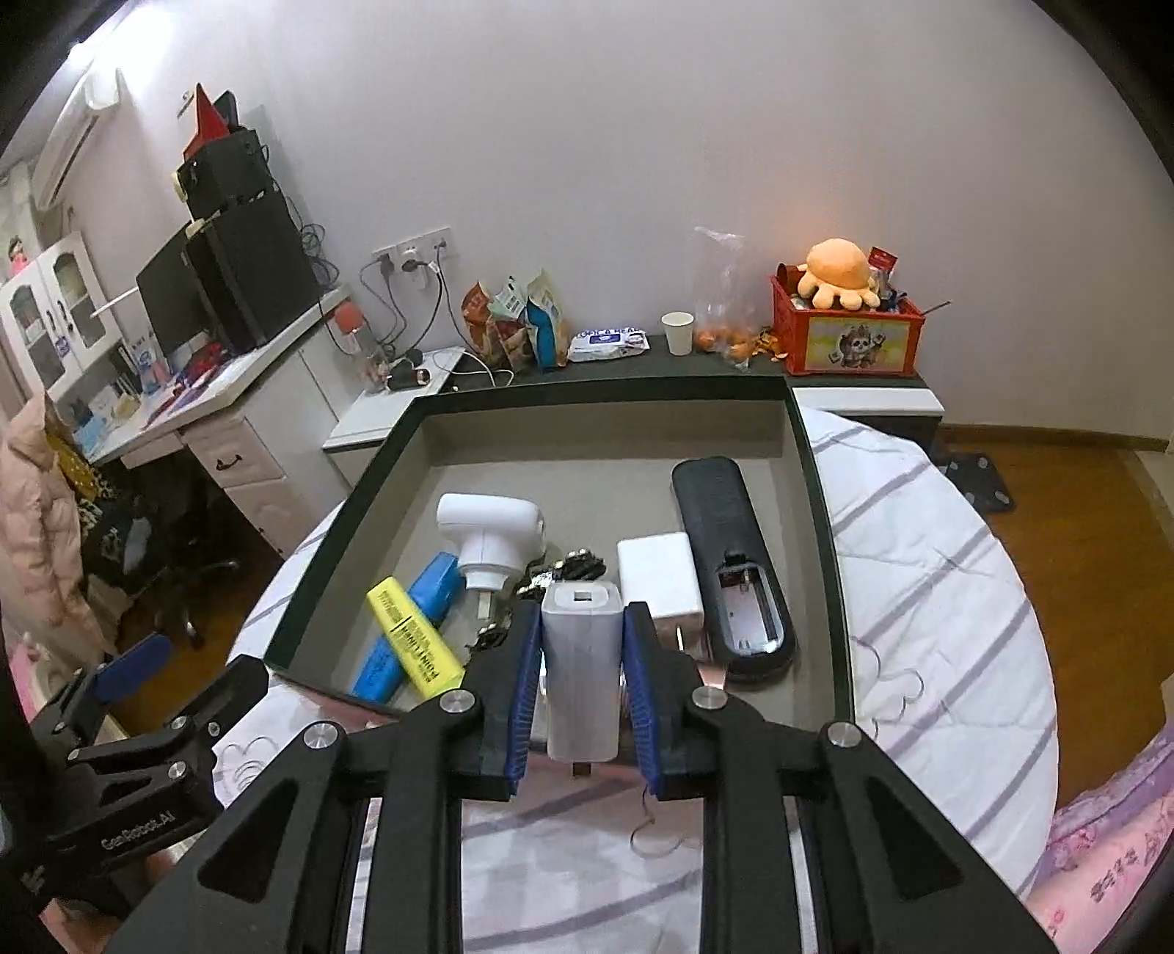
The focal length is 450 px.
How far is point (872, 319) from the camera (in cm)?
75.0
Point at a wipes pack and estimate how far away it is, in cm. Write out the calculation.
Location: (607, 343)
Edges: (567, 348), (647, 340)
Size in the image = sqrt((647 - 567)**2 + (348 - 340)**2) = 80 px
True size ~ 19.8 cm
Distance = focal length * true size / size in the image = 450 * 19.8 / 80 = 111.4 cm
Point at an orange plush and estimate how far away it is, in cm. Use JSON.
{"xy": [839, 267], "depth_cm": 73.4}
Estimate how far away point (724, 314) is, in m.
0.939
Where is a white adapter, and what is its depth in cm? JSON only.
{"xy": [657, 577], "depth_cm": 22.5}
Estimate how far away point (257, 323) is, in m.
0.829
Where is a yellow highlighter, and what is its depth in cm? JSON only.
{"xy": [412, 639], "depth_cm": 22.3}
